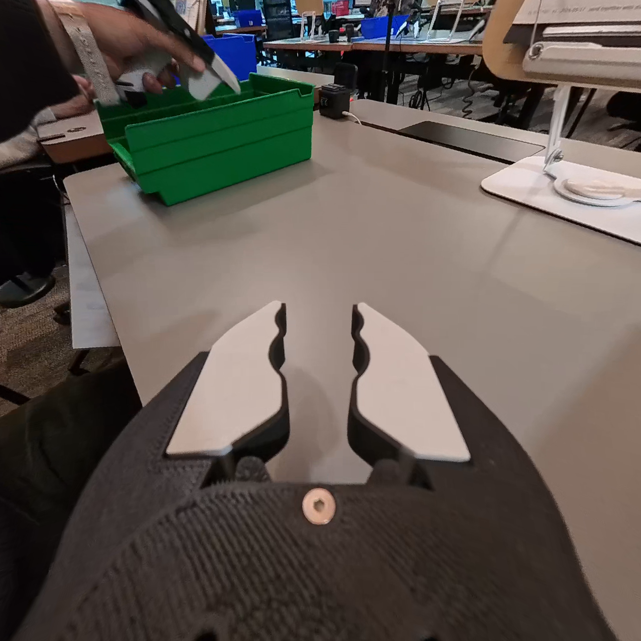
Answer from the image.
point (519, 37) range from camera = 273 mm
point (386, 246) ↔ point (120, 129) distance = 499 mm
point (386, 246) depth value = 306 mm
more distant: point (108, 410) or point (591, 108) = point (591, 108)
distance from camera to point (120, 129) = 455 mm
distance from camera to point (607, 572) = 127 mm
